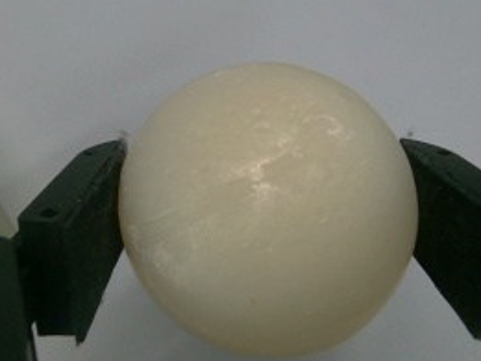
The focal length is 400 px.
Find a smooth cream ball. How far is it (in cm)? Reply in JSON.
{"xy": [267, 193], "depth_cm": 7.4}
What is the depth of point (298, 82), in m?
0.087
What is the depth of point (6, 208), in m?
0.165
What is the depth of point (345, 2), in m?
0.222
